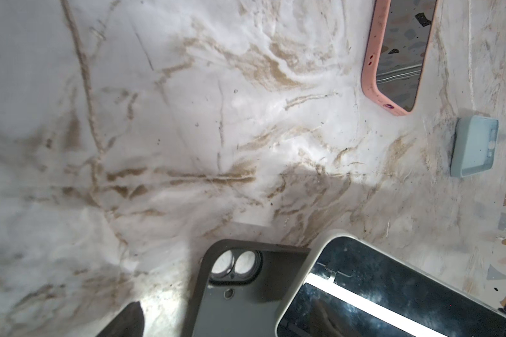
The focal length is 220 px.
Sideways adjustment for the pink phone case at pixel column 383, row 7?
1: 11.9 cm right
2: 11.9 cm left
1: 11.9 cm right
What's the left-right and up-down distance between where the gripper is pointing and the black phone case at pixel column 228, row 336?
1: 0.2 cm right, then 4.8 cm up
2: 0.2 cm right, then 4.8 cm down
2: 0.2 cm right, then 4.8 cm down
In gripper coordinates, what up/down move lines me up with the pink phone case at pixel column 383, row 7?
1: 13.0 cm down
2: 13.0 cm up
2: 13.0 cm up
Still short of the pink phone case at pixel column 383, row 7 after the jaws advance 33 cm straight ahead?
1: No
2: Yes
1: No
